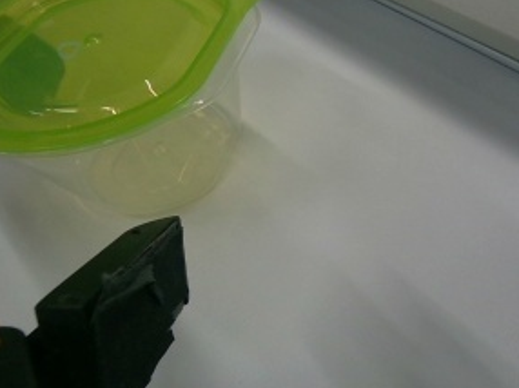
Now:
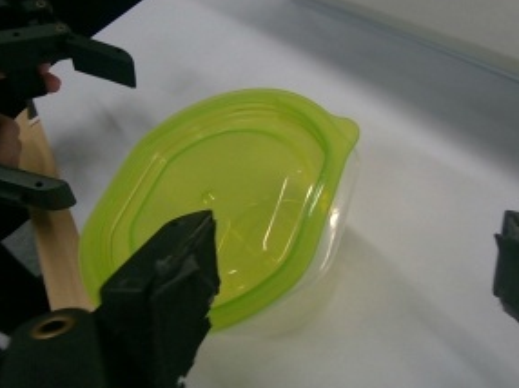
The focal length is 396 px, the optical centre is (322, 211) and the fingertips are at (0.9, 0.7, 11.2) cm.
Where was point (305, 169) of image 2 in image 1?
[203, 21]
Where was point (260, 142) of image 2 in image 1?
[158, 4]
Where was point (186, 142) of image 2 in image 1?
out of view
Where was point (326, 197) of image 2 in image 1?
[219, 44]
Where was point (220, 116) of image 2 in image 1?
out of view
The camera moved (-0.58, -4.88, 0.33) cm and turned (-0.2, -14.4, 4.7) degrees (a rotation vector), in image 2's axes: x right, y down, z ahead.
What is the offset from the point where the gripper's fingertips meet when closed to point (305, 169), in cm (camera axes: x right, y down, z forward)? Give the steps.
Same point in image 1: (203, 21)
Lens distortion: small
With the camera's turn undone = (203, 21) rotated by (0.2, 14.4, -4.7) degrees = (291, 34)
Disparity in y = 34 - 169 = -135 px
Pixels from centre = 34 - 211 = -177 px
Depth = (focal length * move down - pixels from centre * move ahead) / disparity = (396 * (-4.88) - (-177) * 0.33) / (-135) = (-1932.48 - (-58.41)) / (-135) = -1874.07 / (-135) = 13.9 cm
Right of the camera = (x - centre x) * depth / focal length = (305 - 322) * 13.9 / 396 = -0.6 cm
Down from the camera = (y - centre y) * depth / focal length = (169 - 211) * 13.9 / 396 = -1.5 cm
Offset = (right, down, depth) - fingertips = (-0.6, -1.5, 13.9) - (0.9, 0.7, 11.2) = (-1.5, -2.2, 2.7) cm
Would the fingertips close on that exact spot? no
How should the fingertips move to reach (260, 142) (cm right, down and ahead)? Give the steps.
Same point in image 1: (158, 4)
Lens distortion: small
With the camera's turn undone = (158, 4) rotated by (0.2, 14.4, -4.7) degrees = (251, 26)
Disparity in y = 26 - 142 = -116 px
Pixels from centre = 26 - 211 = -185 px
Depth = (focal length * move down - pixels from centre * move ahead) / disparity = (396 * (-4.88) - (-185) * 0.33) / (-116) = (-1932.48 - (-61.05)) / (-116) = -1871.43 / (-116) = 16.1 cm
Right of the camera = (x - centre x) * depth / focal length = (260 - 322) * 16.1 / 396 = -2.5 cm
Down from the camera = (y - centre y) * depth / focal length = (142 - 211) * 16.1 / 396 = -2.8 cm
Offset = (right, down, depth) - fingertips = (-2.5, -2.8, 16.1) - (0.9, 0.7, 11.2) = (-3.4, -3.5, 4.9) cm
Would the fingertips close on that exact spot? no
